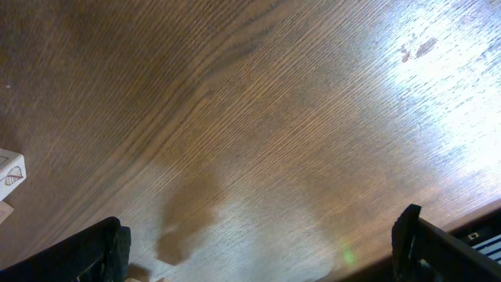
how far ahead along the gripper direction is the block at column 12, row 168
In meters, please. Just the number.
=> 0.111
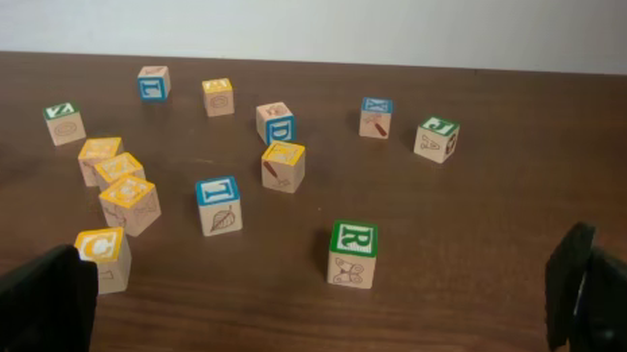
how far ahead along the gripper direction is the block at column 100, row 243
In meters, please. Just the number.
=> 0.152
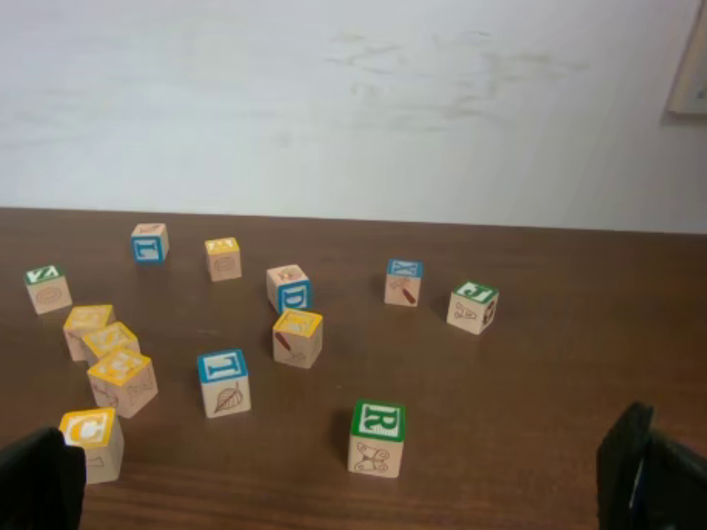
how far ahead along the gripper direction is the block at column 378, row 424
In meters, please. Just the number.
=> 0.155
